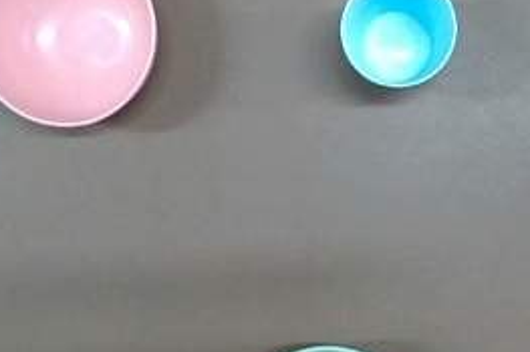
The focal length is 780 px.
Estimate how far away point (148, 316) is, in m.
0.619
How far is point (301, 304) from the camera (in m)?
0.614
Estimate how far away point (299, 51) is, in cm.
60.0
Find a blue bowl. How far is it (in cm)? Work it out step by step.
Position in the image: (398, 21)
Edges: (341, 30), (456, 30)
Span in the image = 456 − 341 = 115 px
Real span ≈ 8.2 cm
Depth = focal length × real span ÷ span in the image = 780 × 8.2 ÷ 115 = 55.6 cm
